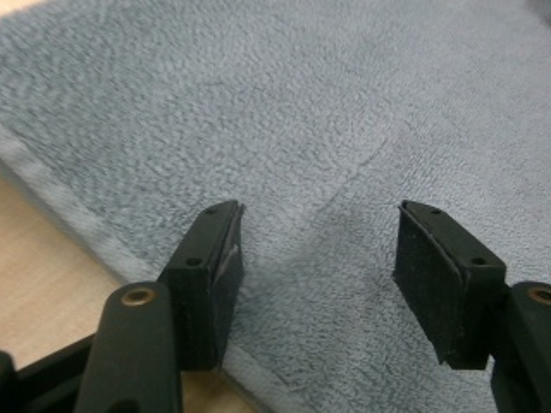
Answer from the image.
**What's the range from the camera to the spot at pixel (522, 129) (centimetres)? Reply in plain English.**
The camera's distance to the spot at pixel (522, 129) comes out to 19 centimeters.

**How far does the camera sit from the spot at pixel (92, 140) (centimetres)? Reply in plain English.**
The estimated depth of the spot at pixel (92, 140) from the camera is 10 centimeters.

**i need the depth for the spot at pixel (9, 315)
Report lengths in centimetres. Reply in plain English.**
Looking through the camera, the spot at pixel (9, 315) is about 10 centimeters away.

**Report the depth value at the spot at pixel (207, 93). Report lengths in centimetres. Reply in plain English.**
Relative to the camera, the spot at pixel (207, 93) sits at a depth of 13 centimeters.

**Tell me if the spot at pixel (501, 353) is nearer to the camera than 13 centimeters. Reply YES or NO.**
YES

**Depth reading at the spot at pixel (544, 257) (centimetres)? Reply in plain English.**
Relative to the camera, the spot at pixel (544, 257) sits at a depth of 15 centimeters.

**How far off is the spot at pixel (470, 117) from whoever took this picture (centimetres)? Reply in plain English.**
The z-distance from the camera to the spot at pixel (470, 117) is 18 centimeters.

